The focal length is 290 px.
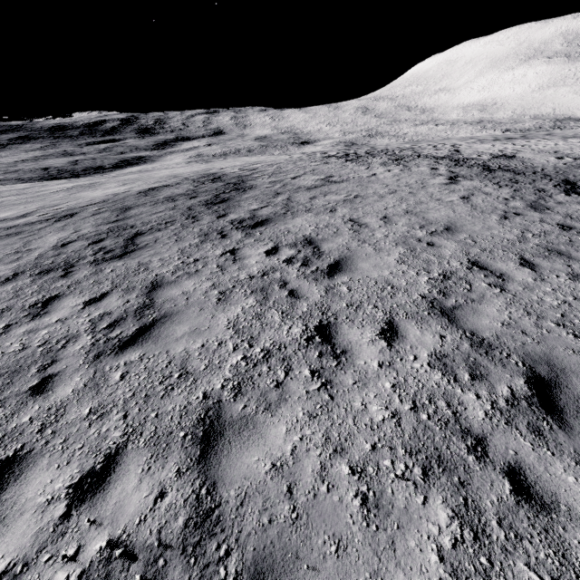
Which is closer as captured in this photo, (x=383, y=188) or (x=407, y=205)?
(x=407, y=205)

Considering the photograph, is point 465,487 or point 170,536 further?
point 465,487

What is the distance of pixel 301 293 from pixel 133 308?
329 centimetres

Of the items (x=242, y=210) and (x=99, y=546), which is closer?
(x=99, y=546)

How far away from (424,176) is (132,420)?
1669 centimetres

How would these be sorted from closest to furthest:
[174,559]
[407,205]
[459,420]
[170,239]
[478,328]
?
[174,559] < [459,420] < [478,328] < [170,239] < [407,205]

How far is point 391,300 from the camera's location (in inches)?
211

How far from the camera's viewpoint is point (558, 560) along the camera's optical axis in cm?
222

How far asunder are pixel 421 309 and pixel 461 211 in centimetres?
642

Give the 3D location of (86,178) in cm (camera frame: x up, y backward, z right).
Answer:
(1017, -2656, -1864)

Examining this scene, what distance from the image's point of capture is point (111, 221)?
36.7 ft

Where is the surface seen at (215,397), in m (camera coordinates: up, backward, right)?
(-1.37, -3.71, -0.96)

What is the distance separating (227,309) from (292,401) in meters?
2.41

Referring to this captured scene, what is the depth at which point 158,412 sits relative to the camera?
356cm

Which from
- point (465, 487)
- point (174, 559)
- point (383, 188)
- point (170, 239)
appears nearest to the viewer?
point (174, 559)

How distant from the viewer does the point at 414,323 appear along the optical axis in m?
4.73

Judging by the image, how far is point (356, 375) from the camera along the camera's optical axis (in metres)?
3.88

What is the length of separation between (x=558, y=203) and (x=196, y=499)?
1324 cm

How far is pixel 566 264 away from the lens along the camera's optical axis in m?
6.18

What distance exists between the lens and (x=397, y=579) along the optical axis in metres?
2.18

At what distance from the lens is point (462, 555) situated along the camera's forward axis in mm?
2271

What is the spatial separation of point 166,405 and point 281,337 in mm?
1863

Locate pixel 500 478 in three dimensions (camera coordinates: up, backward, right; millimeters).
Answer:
(-1771, -2719, 1975)
